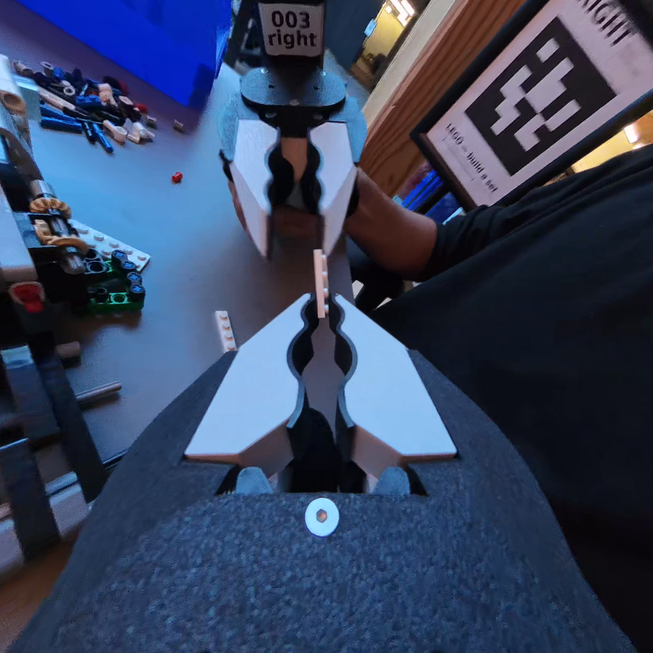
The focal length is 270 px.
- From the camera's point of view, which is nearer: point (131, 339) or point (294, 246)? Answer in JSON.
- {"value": "point (131, 339)"}
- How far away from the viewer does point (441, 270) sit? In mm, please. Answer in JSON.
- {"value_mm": 421}
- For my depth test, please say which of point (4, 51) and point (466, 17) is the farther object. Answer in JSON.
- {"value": "point (466, 17)"}
